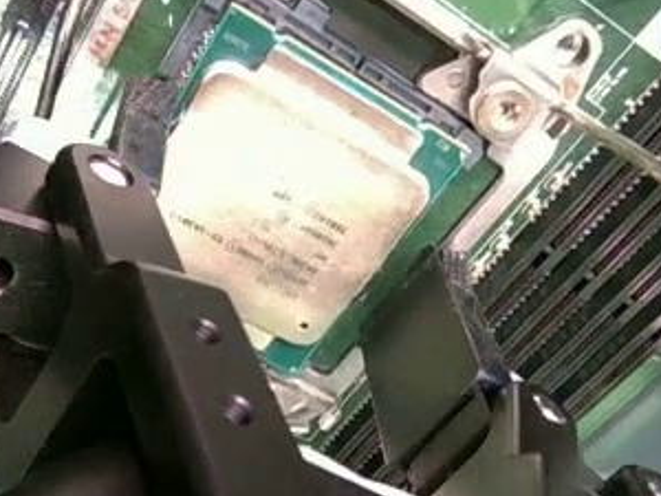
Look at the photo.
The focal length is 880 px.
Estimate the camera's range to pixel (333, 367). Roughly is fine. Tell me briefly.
The depth is 177 millimetres.
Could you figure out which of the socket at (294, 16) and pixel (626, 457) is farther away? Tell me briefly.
It would be pixel (626, 457).
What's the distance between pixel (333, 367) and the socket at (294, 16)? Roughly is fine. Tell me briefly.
70 millimetres
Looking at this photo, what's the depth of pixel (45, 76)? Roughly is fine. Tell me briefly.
141 millimetres from the camera.
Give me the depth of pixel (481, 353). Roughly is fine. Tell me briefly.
I'd say 136 millimetres.
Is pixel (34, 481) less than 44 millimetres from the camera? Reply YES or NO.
NO
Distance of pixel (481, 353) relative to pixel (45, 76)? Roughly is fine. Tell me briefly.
It's about 82 millimetres.
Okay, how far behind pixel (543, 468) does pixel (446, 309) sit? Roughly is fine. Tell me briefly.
Around 40 millimetres, I think.
